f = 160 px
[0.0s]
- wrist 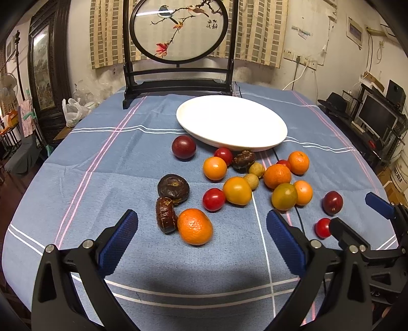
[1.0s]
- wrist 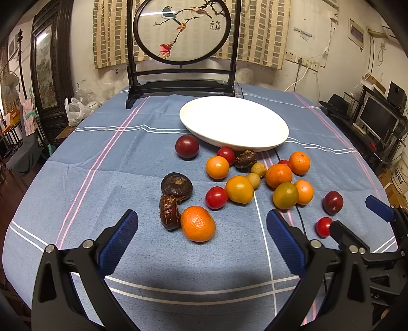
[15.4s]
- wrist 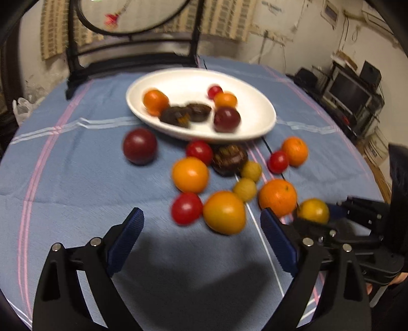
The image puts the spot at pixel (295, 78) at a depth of 0.965 meters.
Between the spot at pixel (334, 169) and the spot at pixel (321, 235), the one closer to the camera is the spot at pixel (321, 235).
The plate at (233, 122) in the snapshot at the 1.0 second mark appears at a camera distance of 0.378 meters.
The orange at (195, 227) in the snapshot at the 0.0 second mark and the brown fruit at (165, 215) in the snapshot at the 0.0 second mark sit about 0.034 meters from each other.
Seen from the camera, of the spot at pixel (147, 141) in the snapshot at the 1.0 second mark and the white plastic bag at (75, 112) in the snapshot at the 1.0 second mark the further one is the white plastic bag at (75, 112) in the snapshot at the 1.0 second mark.
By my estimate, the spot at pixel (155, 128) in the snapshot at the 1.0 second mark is 0.347 meters from the camera.
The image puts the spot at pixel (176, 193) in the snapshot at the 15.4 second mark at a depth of 0.160 meters.
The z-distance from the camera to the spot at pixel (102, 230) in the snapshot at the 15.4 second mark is 0.119 meters.
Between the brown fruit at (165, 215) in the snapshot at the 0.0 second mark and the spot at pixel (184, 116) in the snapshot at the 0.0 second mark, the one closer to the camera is the brown fruit at (165, 215) in the snapshot at the 0.0 second mark.
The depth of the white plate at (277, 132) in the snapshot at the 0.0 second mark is 0.331 meters.
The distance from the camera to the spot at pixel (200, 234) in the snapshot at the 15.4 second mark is 0.136 meters.
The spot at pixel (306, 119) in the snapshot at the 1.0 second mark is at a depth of 0.458 meters.
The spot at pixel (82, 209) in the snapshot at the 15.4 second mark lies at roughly 0.125 meters from the camera.
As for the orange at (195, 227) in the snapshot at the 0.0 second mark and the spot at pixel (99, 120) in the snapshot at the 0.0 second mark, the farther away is the spot at pixel (99, 120) in the snapshot at the 0.0 second mark.
